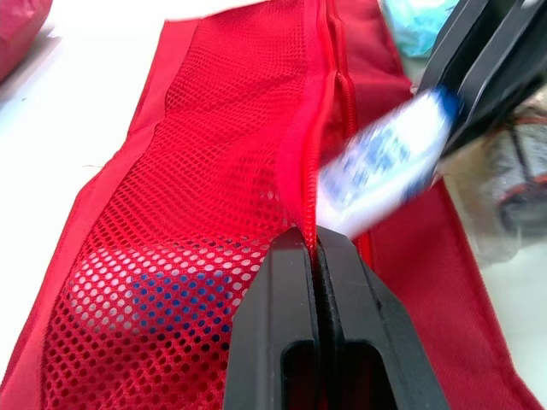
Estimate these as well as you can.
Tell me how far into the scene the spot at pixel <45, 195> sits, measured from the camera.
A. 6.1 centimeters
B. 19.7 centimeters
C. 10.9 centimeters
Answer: B
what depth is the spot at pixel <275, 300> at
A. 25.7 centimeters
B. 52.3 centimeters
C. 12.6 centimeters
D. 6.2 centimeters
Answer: D
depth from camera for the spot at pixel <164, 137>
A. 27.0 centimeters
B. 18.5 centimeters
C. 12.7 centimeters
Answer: B
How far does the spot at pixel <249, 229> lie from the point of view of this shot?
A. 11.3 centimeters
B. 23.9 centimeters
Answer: A
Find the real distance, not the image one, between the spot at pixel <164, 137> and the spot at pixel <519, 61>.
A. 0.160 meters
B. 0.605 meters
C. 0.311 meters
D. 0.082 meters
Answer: A
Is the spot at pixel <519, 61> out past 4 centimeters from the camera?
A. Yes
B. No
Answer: A
